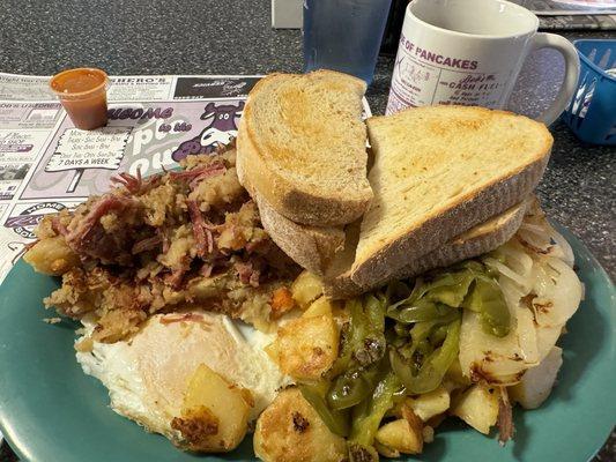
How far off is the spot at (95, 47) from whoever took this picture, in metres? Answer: Estimated at 0.648 m.
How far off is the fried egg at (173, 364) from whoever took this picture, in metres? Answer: Estimated at 0.346 m.
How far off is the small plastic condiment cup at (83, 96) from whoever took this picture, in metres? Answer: Estimated at 0.530 m.
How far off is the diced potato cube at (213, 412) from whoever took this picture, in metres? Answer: Estimated at 0.322 m.
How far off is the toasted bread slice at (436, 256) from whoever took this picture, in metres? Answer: Estimated at 0.351 m.
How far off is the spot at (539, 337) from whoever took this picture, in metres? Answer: Estimated at 0.333 m.
